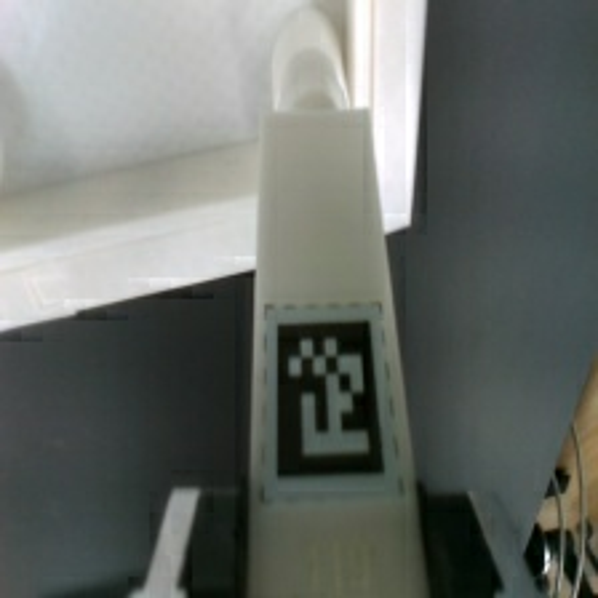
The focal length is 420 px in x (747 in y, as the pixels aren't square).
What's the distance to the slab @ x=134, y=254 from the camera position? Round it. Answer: Roughly 20 centimetres.
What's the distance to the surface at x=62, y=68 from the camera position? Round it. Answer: Roughly 19 centimetres.
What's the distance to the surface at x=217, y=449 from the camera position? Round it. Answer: Roughly 33 centimetres.
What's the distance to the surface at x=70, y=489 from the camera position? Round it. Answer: Roughly 33 centimetres.
